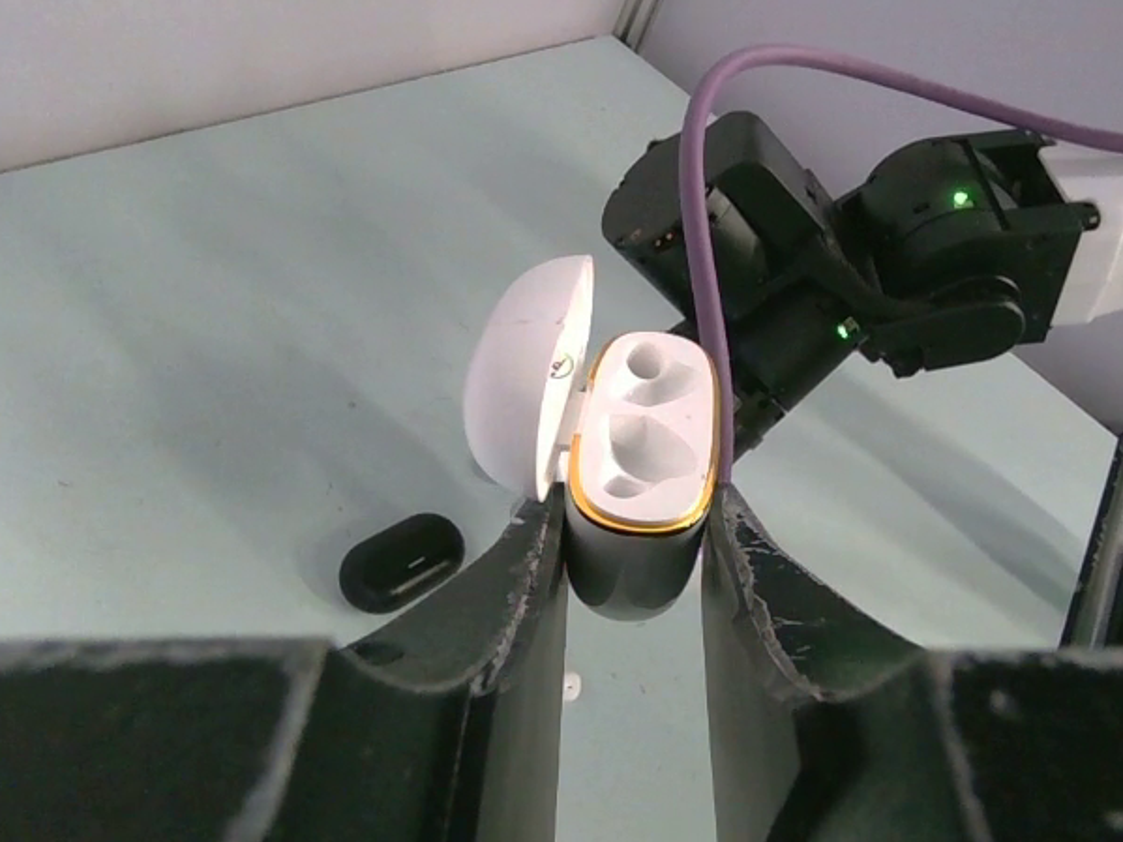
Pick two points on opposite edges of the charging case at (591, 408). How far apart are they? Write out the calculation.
Physical size ≈ 5.1 cm
Edges: (505, 295), (694, 544)
Size in the image = √((694 − 505)² + (544 − 295)²) = 313 px
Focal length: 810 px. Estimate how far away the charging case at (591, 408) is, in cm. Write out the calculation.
Depth = focal length × physical size ÷ size in the image = 810 × 5.1 ÷ 313 = 13.2 cm
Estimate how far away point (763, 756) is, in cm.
6.9
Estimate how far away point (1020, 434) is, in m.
0.757
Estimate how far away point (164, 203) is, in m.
0.517
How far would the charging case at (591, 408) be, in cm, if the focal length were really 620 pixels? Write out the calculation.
Depth = focal length × physical size ÷ size in the image = 620 × 5.1 ÷ 313 = 10.1 cm
